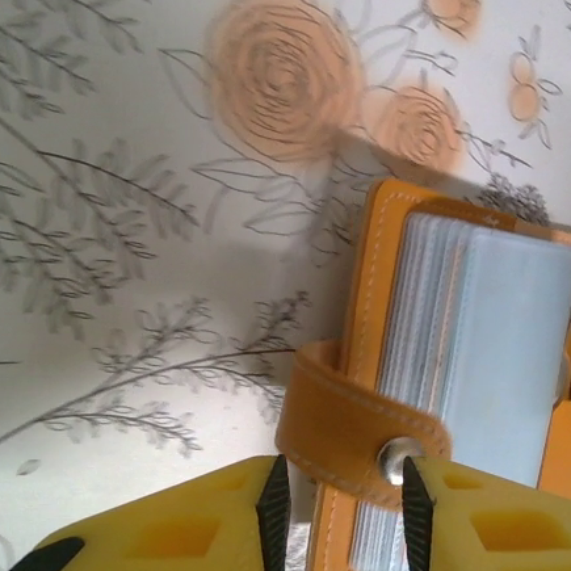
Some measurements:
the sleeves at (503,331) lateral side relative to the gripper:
right
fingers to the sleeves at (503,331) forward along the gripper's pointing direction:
5 centimeters
